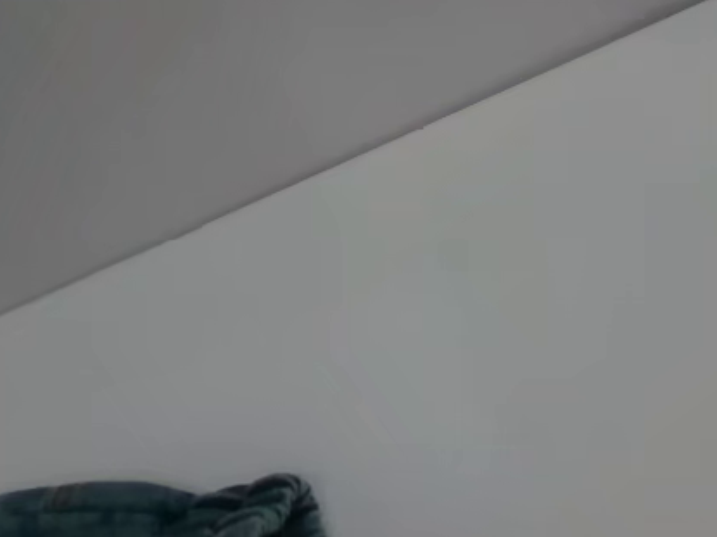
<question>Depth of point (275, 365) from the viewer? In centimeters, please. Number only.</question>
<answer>38.3</answer>
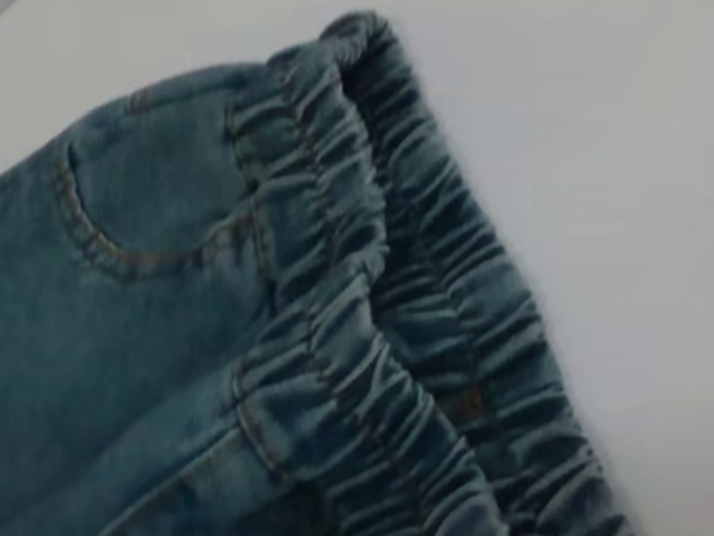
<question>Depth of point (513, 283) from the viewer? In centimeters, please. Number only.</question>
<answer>24.8</answer>
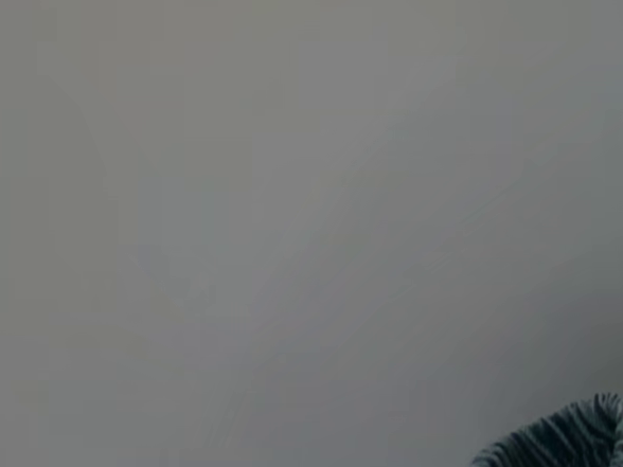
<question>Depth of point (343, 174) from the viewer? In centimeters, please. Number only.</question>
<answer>30.0</answer>
